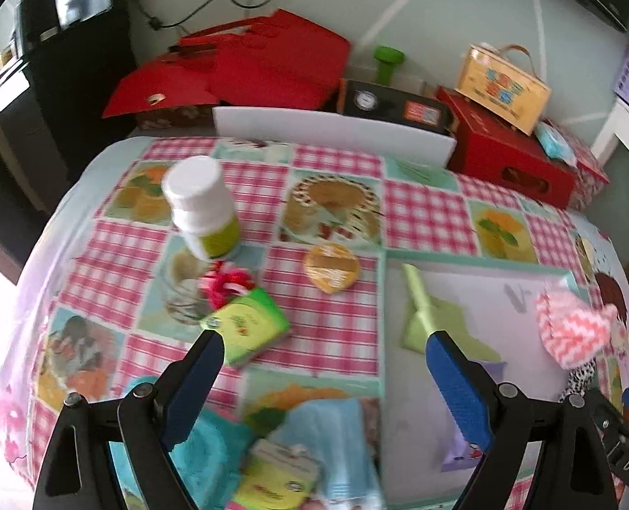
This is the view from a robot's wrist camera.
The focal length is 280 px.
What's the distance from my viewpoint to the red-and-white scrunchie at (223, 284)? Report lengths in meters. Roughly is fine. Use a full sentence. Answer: From the viewpoint of this photo, the red-and-white scrunchie at (223, 284) is 0.24 meters away.
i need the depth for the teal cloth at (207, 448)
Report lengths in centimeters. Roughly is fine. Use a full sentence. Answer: In this image, the depth of the teal cloth at (207, 448) is roughly 11 centimeters.
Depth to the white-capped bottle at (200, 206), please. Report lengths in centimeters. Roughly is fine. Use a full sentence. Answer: The white-capped bottle at (200, 206) appears at a camera distance of 20 centimeters.
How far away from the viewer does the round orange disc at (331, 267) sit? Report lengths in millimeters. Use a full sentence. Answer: Seen from the camera, the round orange disc at (331, 267) lies at a depth of 256 millimeters.
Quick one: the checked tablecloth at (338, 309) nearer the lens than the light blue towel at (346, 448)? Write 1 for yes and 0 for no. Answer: 0
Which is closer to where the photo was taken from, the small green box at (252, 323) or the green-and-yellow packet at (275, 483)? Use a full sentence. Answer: The nearer to the camera, of the small green box at (252, 323) and the green-and-yellow packet at (275, 483), is the green-and-yellow packet.
